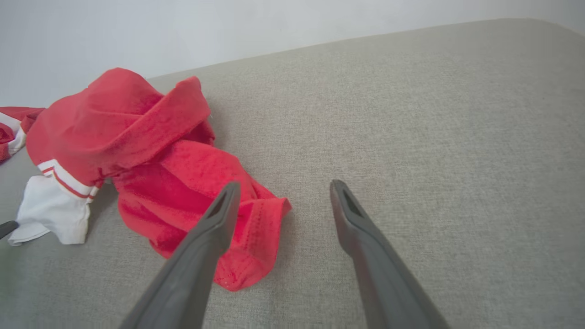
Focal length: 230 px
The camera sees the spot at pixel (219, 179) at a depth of one hundred seventy-five millimetres.
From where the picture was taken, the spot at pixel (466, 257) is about one hundred forty millimetres away.
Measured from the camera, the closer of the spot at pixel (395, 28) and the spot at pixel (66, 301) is the spot at pixel (66, 301).
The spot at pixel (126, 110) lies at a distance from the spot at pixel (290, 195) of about one hundred sixty-five millimetres.
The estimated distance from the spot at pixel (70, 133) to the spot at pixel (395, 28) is six hundred eleven millimetres.
